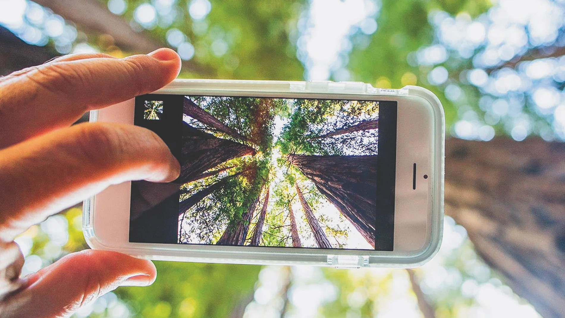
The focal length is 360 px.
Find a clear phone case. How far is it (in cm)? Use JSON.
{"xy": [291, 252], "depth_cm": 12.8}
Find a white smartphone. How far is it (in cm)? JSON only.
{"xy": [281, 175], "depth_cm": 12.8}
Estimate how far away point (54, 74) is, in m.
0.09
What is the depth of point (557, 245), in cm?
16.8
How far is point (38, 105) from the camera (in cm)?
9.0
